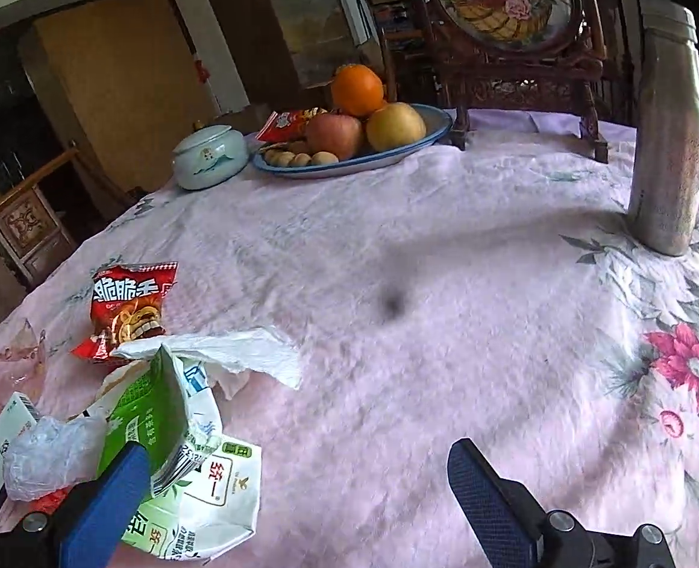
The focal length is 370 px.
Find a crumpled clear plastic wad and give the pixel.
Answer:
[46,460]

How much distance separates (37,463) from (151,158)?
7.586 ft

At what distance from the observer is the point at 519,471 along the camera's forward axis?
0.140 metres

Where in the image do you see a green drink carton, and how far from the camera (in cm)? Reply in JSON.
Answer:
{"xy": [155, 424], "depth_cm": 13.7}

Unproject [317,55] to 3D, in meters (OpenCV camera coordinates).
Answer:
(-0.174, -1.729, 2.407)

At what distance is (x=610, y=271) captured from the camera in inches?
8.93

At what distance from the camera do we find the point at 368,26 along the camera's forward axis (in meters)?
4.072

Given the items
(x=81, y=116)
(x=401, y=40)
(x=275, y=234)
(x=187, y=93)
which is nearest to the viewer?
(x=275, y=234)

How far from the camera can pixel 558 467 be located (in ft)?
0.447

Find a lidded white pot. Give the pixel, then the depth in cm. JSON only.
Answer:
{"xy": [209, 159], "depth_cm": 54.6}

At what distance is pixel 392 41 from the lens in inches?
45.30

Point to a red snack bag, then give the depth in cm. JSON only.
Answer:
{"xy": [131, 310], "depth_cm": 25.2}

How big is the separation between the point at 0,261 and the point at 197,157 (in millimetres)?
1511

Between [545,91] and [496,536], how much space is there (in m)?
0.548

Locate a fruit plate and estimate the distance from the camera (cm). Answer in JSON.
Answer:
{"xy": [426, 141], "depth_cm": 45.7}

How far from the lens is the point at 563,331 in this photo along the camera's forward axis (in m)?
0.198

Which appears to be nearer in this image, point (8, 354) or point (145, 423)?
point (145, 423)

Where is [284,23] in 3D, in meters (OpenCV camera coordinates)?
(-0.343, -1.722, 1.958)

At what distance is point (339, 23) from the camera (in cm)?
270.1

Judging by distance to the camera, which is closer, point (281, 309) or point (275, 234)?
point (281, 309)

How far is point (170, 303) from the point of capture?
0.312m

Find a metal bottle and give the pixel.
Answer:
(670,135)

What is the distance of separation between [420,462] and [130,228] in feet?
1.797
